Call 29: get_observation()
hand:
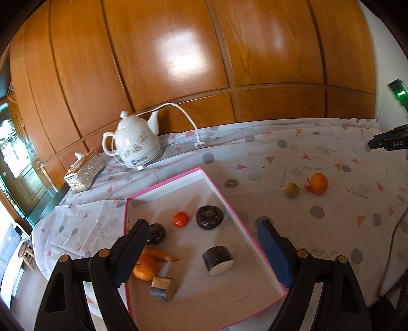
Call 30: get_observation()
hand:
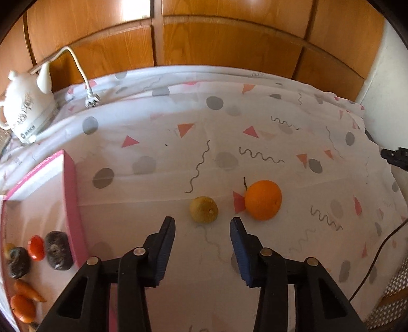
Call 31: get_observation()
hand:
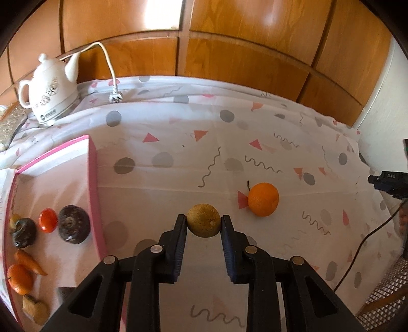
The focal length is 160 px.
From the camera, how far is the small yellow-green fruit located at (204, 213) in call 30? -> 13.9 cm
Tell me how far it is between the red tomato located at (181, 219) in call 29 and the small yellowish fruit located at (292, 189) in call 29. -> 20.2 cm
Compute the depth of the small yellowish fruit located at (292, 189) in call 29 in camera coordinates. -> 24.9 cm
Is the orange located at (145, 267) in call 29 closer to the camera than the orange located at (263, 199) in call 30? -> nope
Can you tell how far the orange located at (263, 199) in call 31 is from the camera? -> 16.5 cm
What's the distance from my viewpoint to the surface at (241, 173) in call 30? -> 19.5 cm
